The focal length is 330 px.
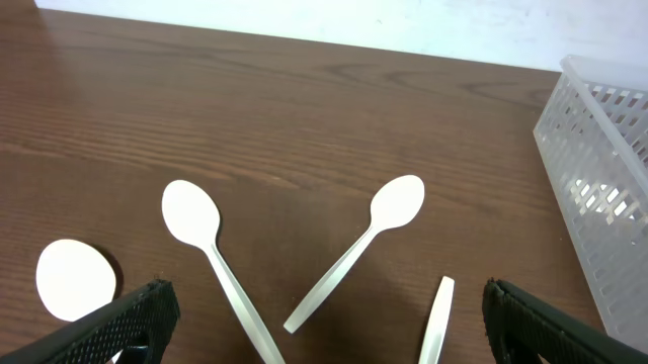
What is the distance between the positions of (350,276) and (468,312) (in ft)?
0.27

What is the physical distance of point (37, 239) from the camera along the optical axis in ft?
0.77

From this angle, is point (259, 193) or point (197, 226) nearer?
point (197, 226)

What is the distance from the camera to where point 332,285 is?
0.23 meters

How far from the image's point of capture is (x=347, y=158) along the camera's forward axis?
332mm

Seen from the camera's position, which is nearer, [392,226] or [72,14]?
[392,226]

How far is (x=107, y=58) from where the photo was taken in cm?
44.6

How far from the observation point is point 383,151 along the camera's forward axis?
345 millimetres

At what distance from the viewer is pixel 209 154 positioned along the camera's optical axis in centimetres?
31.9

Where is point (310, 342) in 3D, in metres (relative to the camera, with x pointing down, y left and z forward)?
(0.098, 0.010, 0.201)

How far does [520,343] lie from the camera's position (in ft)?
0.26

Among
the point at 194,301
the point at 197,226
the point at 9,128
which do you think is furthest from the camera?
the point at 9,128

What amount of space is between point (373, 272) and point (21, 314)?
0.22 m

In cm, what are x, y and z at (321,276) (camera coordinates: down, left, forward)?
(6.7, 0.4, 23.4)

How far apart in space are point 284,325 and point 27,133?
1.045ft

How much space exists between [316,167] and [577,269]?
0.23m

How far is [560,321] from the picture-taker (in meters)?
0.07
